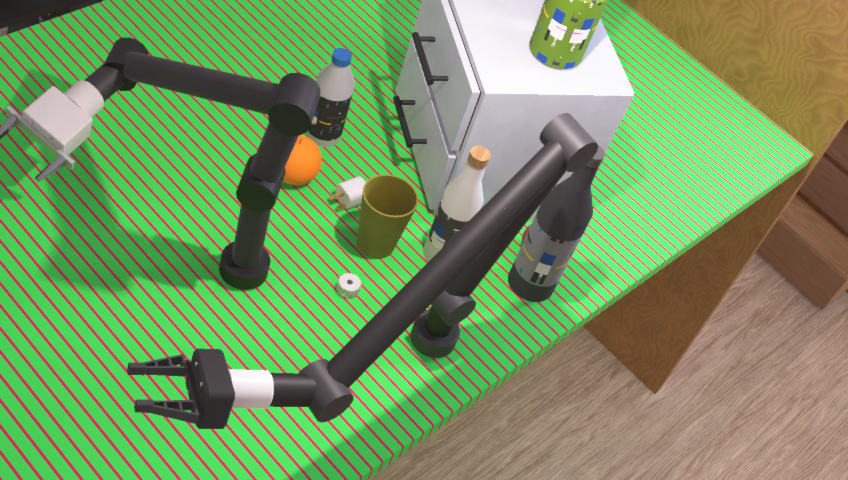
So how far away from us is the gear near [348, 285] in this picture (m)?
1.80m.
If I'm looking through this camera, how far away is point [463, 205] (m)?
1.78m.
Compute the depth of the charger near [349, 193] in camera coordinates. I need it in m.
1.90m.
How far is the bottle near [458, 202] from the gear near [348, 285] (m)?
0.20m.
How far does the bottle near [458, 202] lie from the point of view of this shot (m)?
1.78m.
